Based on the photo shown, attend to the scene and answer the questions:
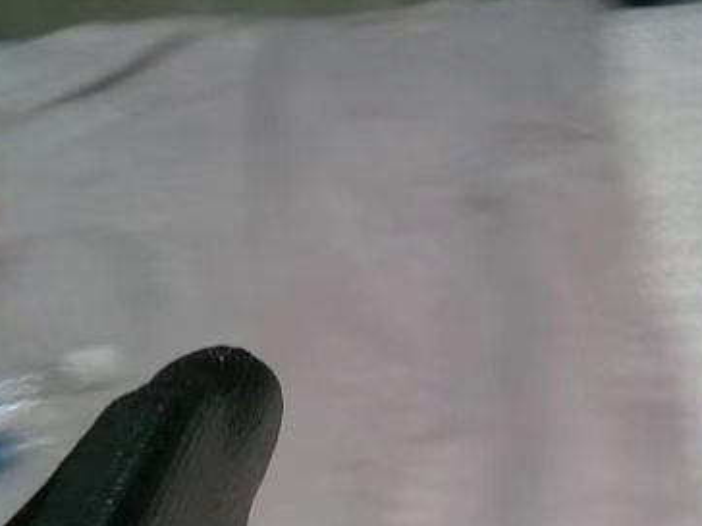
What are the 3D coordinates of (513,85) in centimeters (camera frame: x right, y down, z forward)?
(17.5, -18.9, 84.5)

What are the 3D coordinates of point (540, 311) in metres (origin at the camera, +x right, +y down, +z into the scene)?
(0.127, 0.033, 0.519)

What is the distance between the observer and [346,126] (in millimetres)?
843

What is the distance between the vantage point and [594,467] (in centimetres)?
40.5

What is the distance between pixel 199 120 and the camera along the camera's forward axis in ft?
2.987

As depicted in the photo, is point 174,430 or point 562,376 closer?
point 174,430

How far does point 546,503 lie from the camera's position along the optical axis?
39.3cm

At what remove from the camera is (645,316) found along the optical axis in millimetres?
501

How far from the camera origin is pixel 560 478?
405mm

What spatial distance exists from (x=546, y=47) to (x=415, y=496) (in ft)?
2.074

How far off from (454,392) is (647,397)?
0.118 meters

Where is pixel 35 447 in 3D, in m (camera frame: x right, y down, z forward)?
(-0.198, 0.118, 0.516)

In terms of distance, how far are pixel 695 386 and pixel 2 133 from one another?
81.0 cm

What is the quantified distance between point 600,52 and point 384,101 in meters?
0.247

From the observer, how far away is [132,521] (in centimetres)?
6.6

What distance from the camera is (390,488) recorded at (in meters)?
0.434

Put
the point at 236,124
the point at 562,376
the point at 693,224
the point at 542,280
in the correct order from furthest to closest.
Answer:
the point at 236,124, the point at 693,224, the point at 542,280, the point at 562,376

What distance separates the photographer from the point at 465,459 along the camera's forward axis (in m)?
0.436

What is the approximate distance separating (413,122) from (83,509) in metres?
0.782

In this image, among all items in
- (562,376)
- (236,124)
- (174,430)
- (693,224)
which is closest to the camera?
(174,430)

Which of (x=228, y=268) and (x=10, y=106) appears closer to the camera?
(x=228, y=268)

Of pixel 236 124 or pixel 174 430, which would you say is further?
pixel 236 124

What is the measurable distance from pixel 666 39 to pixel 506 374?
0.608 meters
